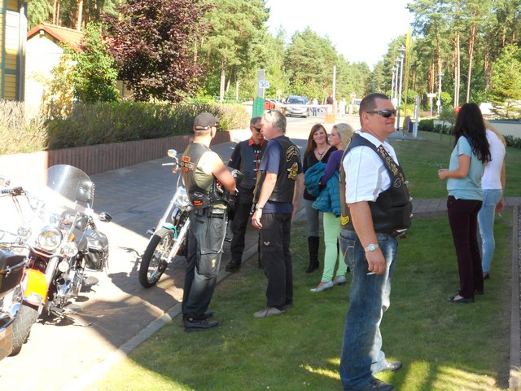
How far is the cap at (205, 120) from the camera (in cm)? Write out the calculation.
Opposite edges: (193, 121), (218, 121)
Actual size ≈ 20.9 cm
Apparent size = 218 - 193 = 25 px
Focal length ≈ 810 px
Depth = focal length * actual size / apparent size = 810 * 20.9 / 25 = 677.2 cm
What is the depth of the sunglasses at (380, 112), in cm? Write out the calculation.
Opposite edges: (365, 112), (396, 110)
Actual size ≈ 19.4 cm
Apparent size = sqrt((396 - 365)^2 + (112 - 110)^2) = 31 px
Depth = focal length * actual size / apparent size = 810 * 19.4 / 31 = 506.9 cm
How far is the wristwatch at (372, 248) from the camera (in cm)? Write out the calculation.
Opposite edges: (364, 251), (378, 244)
Actual size ≈ 9.2 cm
Apparent size = sqrt((378 - 364)^2 + (251 - 244)^2) = 16 px
Depth = focal length * actual size / apparent size = 810 * 9.2 / 16 = 465.7 cm
